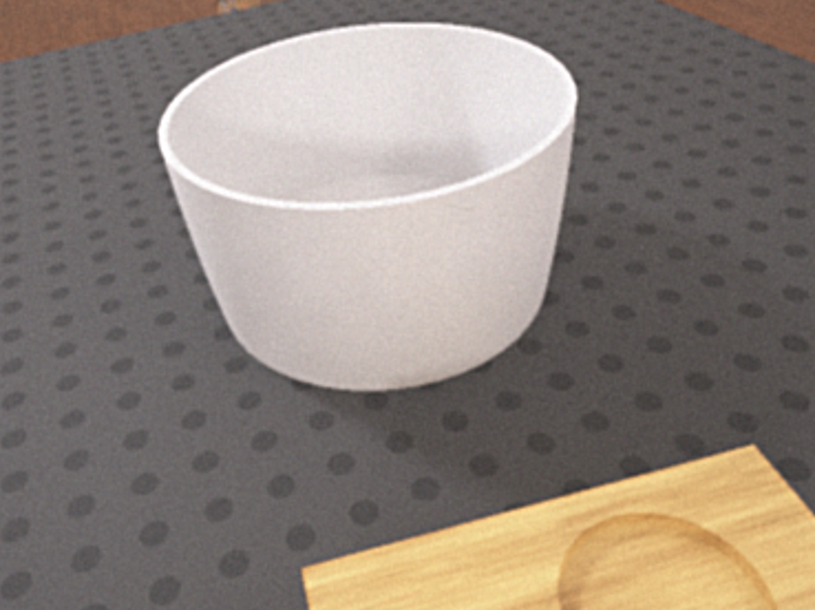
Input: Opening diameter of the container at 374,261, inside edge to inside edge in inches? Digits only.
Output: 4.8
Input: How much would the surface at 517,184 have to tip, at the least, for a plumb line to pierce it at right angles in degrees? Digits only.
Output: 89
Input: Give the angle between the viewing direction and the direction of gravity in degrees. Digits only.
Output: 50
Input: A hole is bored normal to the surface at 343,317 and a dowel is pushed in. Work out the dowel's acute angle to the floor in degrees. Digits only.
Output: 4
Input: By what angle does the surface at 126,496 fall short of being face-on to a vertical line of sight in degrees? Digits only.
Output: 0
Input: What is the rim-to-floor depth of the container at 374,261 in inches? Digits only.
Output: 2.4
